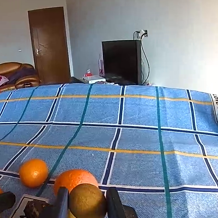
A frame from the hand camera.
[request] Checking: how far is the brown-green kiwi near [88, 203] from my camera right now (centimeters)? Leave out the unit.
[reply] 9.5
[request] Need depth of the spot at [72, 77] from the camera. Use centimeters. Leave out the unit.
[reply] 452.1
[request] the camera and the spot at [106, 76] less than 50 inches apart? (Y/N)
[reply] N
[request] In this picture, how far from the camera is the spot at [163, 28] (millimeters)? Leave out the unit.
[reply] 1368
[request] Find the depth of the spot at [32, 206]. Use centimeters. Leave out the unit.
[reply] 12.9
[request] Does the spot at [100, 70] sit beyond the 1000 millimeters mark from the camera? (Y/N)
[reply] Y
